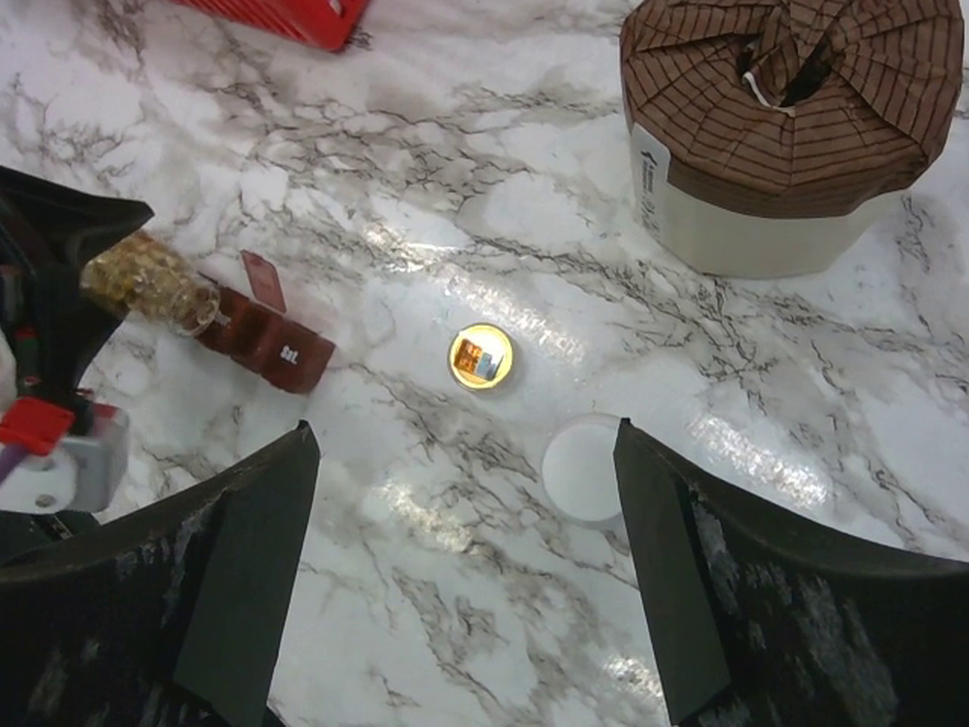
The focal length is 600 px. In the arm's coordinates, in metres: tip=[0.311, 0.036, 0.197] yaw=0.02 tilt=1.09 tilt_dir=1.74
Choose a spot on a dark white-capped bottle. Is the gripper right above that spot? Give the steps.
Dark white-capped bottle: pixel (583, 470)
Going straight down, the gripper lands at: (539, 459)
Gap right in the picture ~ 0.018 m
Gap up in the picture ~ -0.004 m
Picture right, in the arm's axes = (cos(yaw), sin(yaw)) = (cos(0.02), sin(0.02)) = (1.000, 0.020)
Picture up, in the arm's axes = (-sin(yaw), cos(yaw)) = (-0.020, 1.000)
Move = gap right * picture right + gap up * picture up = 0.018 * (1.000, 0.020) + (-0.004) * (-0.020, 1.000) = (0.018, -0.004) m
Target = tip + move = (0.311, 0.036) + (0.018, -0.004) = (0.329, 0.032) m
Distance to move = sqrt(0.018**2 + (-0.004)**2) = 0.018 m
Lined up (within 0.02 m)? 0.018 < 0.02, so yes
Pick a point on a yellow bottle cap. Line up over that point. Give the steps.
Yellow bottle cap: pixel (480, 358)
Going straight down, the gripper lands at: (539, 459)
Gap right in the picture ~ -0.046 m
Gap up in the picture ~ 0.060 m
Picture right, in the arm's axes = (cos(yaw), sin(yaw)) = (cos(0.02), sin(0.02)) = (1.000, 0.020)
Picture up, in the arm's axes = (-sin(yaw), cos(yaw)) = (-0.020, 1.000)
Move = gap right * picture right + gap up * picture up = -0.046 * (1.000, 0.020) + 0.060 * (-0.020, 1.000) = (-0.047, 0.059) m
Target = tip + move = (0.311, 0.036) + (-0.047, 0.059) = (0.264, 0.095) m
Distance to move = sqrt((-0.047)**2 + 0.059**2) = 0.075 m
Already lined up (within 0.02 m)? 0.075 >= 0.02, so no
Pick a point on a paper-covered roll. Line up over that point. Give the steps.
Paper-covered roll: pixel (789, 121)
Going straight down, the gripper lands at: (539, 459)
Gap right in the picture ~ 0.100 m
Gap up in the picture ~ 0.116 m
Picture right, in the arm's axes = (cos(yaw), sin(yaw)) = (cos(0.02), sin(0.02)) = (1.000, 0.020)
Picture up, in the arm's axes = (-sin(yaw), cos(yaw)) = (-0.020, 1.000)
Move = gap right * picture right + gap up * picture up = 0.100 * (1.000, 0.020) + 0.116 * (-0.020, 1.000) = (0.098, 0.118) m
Target = tip + move = (0.311, 0.036) + (0.098, 0.118) = (0.409, 0.154) m
Distance to move = sqrt(0.098**2 + 0.118**2) = 0.153 m
Already lined up (within 0.02 m)? 0.153 >= 0.02, so no
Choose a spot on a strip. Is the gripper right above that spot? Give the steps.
Strip: pixel (265, 336)
Going straight down, the gripper lands at: (539, 459)
Gap right in the picture ~ -0.181 m
Gap up in the picture ~ 0.082 m
Picture right, in the arm's axes = (cos(yaw), sin(yaw)) = (cos(0.02), sin(0.02)) = (1.000, 0.020)
Picture up, in the arm's axes = (-sin(yaw), cos(yaw)) = (-0.020, 1.000)
Move = gap right * picture right + gap up * picture up = -0.181 * (1.000, 0.020) + 0.082 * (-0.020, 1.000) = (-0.183, 0.078) m
Target = tip + move = (0.311, 0.036) + (-0.183, 0.078) = (0.128, 0.114) m
Distance to move = sqrt((-0.183)**2 + 0.078**2) = 0.199 m
Lined up (within 0.02 m)? 0.199 >= 0.02, so no
